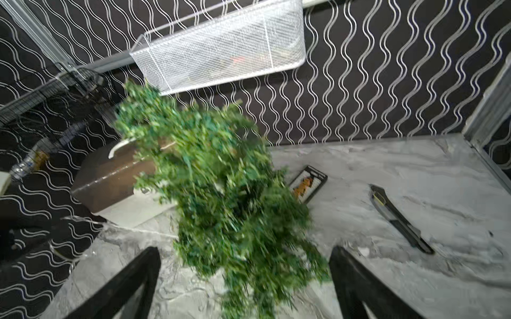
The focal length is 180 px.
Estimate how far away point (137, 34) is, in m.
0.528
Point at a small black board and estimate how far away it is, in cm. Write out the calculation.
Pixel: (308, 183)
Opposite edges: (297, 174), (316, 191)
Apparent size = √((316 - 297)² + (191 - 174)²) = 25 px
Real size ≈ 6.9 cm
Depth = focal length × real size / apparent size = 180 × 6.9 / 25 = 49.7 cm
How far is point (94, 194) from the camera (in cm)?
47.4
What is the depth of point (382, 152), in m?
0.533
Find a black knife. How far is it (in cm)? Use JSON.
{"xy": [398, 218], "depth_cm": 39.4}
